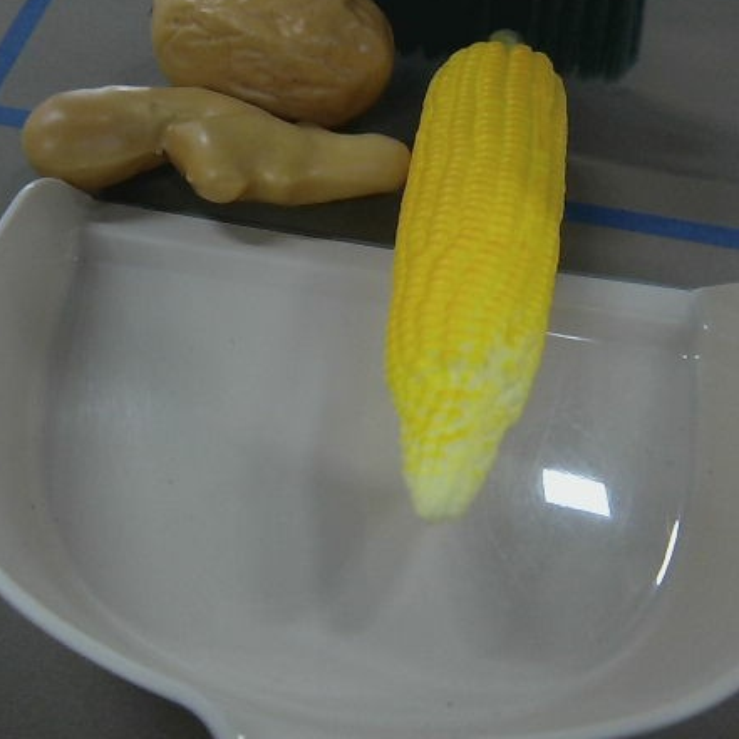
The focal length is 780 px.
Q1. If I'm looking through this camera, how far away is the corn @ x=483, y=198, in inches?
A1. About 9 inches.

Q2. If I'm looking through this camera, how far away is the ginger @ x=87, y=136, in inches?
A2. About 10 inches.

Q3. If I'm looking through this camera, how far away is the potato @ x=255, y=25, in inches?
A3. About 11 inches.

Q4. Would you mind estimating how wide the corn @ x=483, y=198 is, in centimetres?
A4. Close to 4 centimetres.

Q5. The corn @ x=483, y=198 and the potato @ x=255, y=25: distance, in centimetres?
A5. Just about 10 centimetres.

